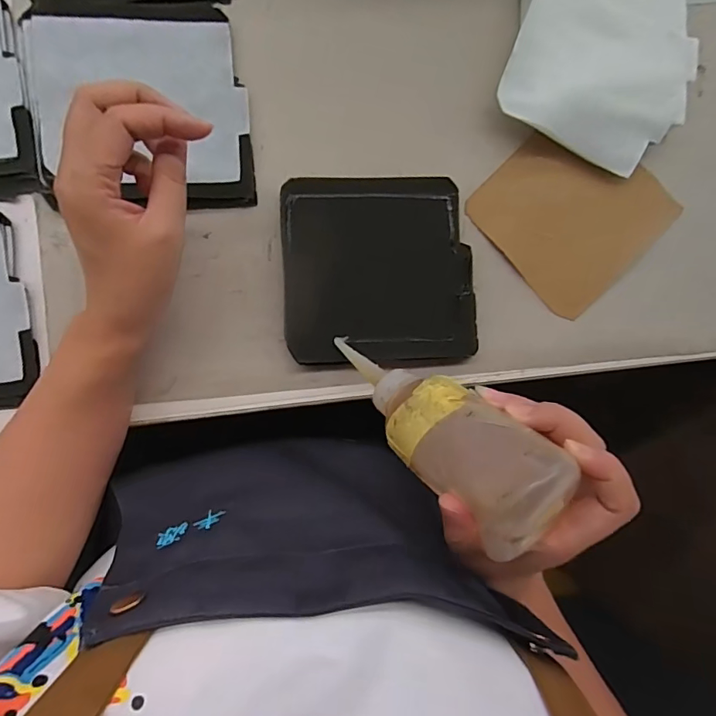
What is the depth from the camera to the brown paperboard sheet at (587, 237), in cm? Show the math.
Edge pixels: (527, 285), (645, 168)
True span across the view ≈ 13.0 cm
Span in the image = √((645 − 527)² + (285 − 168)²) = 166 px
Focal length ≈ 480 px
Distance = focal length × true span ÷ span in the image = 480 × 13.0 ÷ 166 = 37.6 cm
